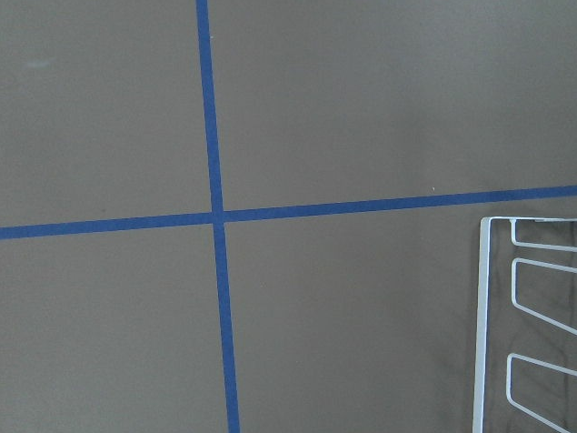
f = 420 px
> Judge whether point (442, 124) lies more than 0.3 m away from the camera. Write 1 for yes and 0 for no.
1
> From the camera's point of view, is point (45, 219) more than 0.3 m away? Write 1 for yes and 0 for no.
1
> How far from the camera would you say point (126, 24) is? Give it in m.
~0.374 m.
> depth from camera for point (509, 111)
Give it in m.
~0.406 m.
> Distance of point (399, 385) from the lens? Give it in m.
~0.396 m.
> how far away is point (378, 343) from the camera in this shot
Give it in m.
~0.394 m.
